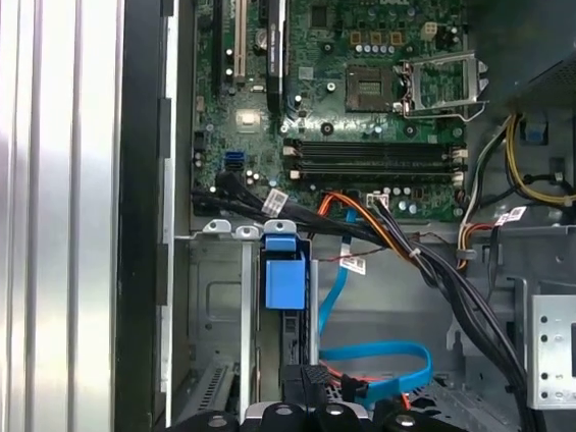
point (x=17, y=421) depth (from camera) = 35.8 centimetres
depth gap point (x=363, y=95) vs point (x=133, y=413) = 17.6 centimetres
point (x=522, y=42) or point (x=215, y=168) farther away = point (x=215, y=168)
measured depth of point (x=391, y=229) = 31.3 centimetres
